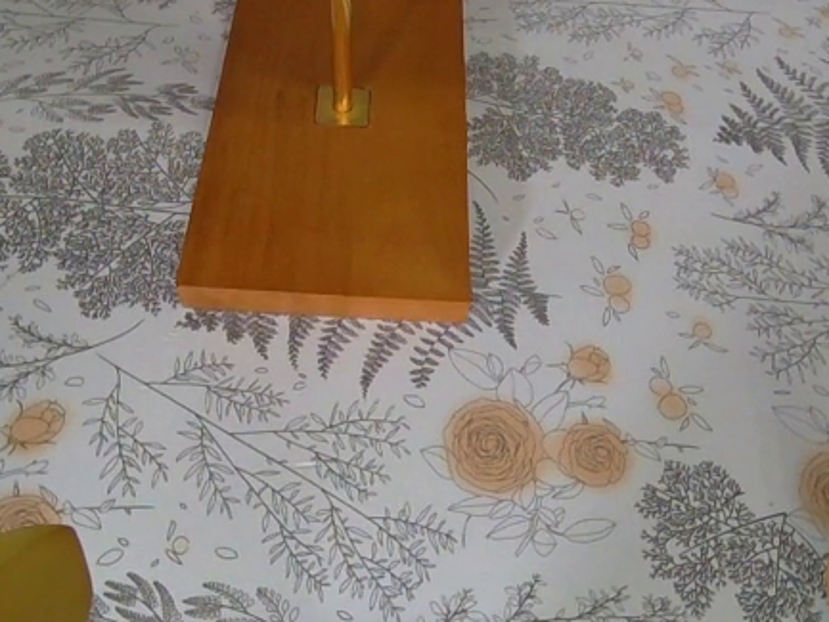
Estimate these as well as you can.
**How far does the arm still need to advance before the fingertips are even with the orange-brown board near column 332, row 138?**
approximately 10.8in

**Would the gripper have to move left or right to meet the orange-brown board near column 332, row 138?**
left

